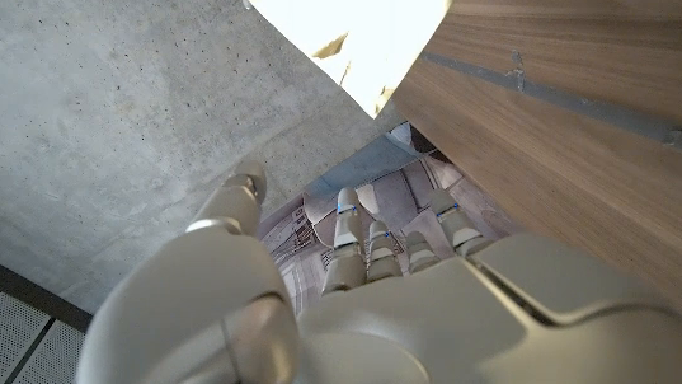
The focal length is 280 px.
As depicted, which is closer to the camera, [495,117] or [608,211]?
[608,211]

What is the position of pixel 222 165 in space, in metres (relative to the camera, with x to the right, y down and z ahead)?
(-0.420, -0.083, 0.985)

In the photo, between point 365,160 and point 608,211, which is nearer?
point 608,211

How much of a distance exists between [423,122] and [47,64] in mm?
1044

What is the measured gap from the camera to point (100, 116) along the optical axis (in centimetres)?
84.0

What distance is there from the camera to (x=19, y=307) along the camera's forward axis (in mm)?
984

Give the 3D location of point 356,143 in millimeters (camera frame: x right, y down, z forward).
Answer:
(52, -162, 1047)

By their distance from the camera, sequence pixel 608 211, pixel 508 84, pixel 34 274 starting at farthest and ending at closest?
pixel 34 274
pixel 508 84
pixel 608 211

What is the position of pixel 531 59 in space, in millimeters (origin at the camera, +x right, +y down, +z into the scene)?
(197, -126, 313)

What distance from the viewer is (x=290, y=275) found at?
748 millimetres

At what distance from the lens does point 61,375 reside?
0.986 metres

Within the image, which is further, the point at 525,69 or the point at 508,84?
the point at 508,84

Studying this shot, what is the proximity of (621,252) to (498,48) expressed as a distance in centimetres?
24.6

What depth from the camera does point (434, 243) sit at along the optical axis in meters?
0.604

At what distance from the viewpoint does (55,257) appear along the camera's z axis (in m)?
1.020

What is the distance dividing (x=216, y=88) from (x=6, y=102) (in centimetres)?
58.5

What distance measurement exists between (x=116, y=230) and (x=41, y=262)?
0.324 metres

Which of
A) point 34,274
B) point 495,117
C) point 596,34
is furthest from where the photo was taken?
point 34,274

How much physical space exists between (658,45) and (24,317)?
1.685 metres

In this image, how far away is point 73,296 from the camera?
1117mm

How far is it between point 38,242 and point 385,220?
1.259 meters

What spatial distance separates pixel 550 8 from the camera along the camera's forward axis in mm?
265

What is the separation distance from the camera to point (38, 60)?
75.0 cm
